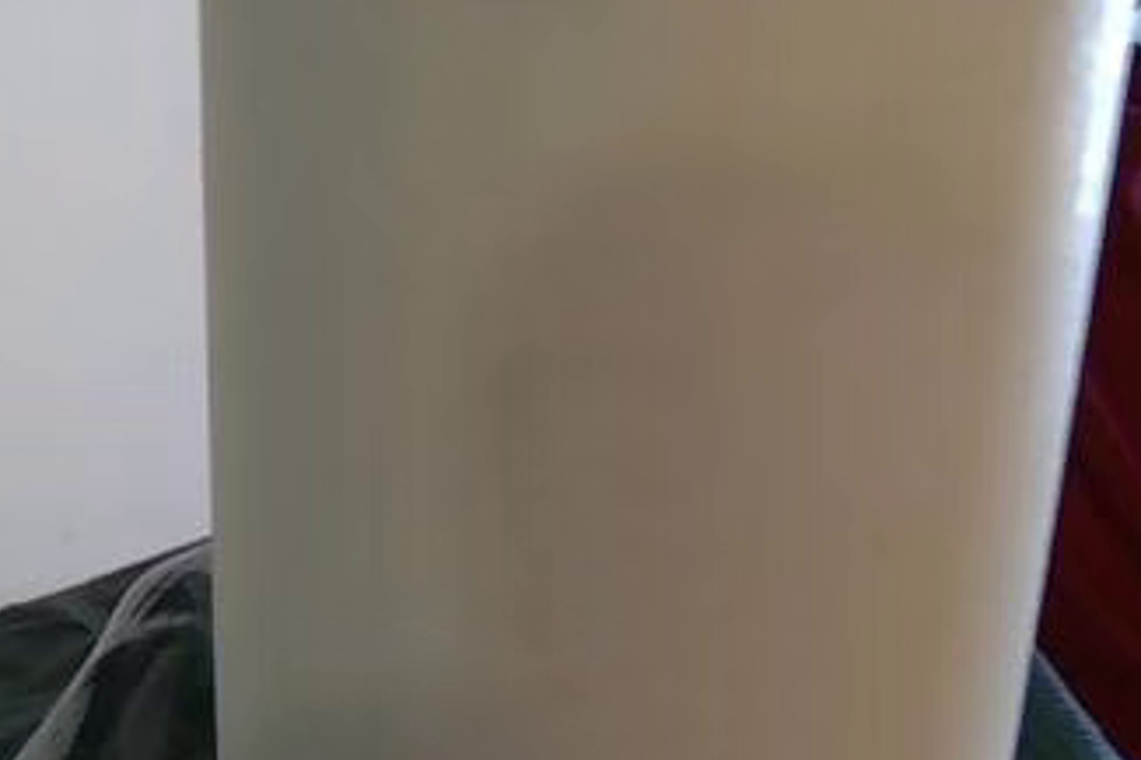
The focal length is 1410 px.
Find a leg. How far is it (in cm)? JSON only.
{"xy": [670, 555], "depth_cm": 5.4}
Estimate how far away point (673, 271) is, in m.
0.05
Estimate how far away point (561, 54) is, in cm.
5.4
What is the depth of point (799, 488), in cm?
5.4
